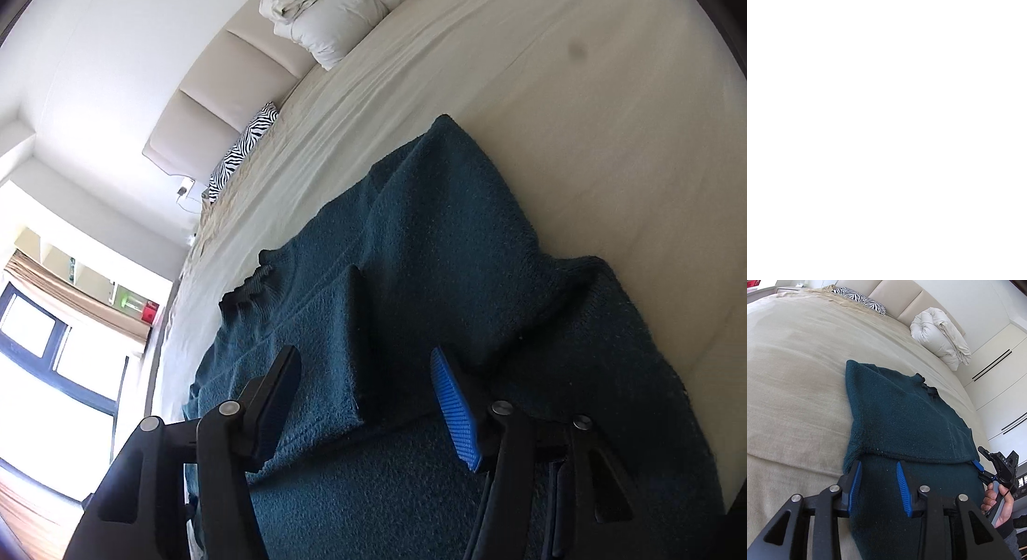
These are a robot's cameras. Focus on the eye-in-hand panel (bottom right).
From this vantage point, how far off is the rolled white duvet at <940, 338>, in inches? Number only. 36.5
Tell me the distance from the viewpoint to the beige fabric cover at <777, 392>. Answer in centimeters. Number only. 9.8
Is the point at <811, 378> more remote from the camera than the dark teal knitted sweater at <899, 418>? no
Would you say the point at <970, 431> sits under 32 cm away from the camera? no
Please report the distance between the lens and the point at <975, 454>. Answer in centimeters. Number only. 32.0
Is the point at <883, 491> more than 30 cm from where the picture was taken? no
